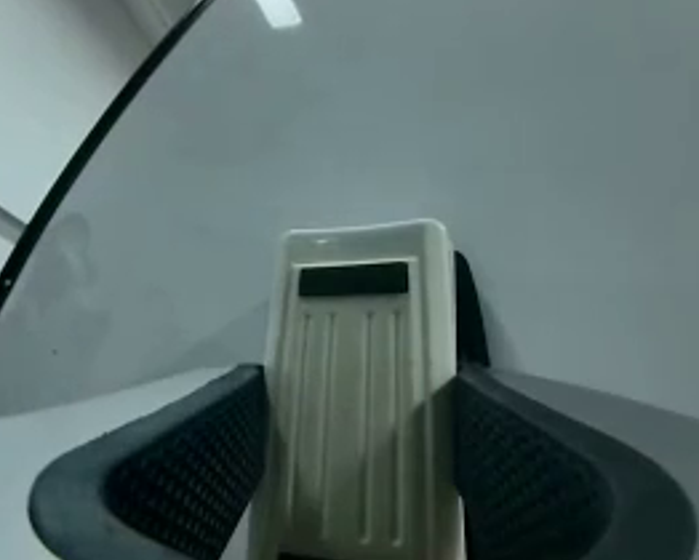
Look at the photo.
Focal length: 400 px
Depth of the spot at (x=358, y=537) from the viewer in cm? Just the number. 10.4
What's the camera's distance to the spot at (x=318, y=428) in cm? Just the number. 10.8
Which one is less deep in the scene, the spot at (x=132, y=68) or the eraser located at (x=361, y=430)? eraser located at (x=361, y=430)
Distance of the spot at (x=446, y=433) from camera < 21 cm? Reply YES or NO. YES
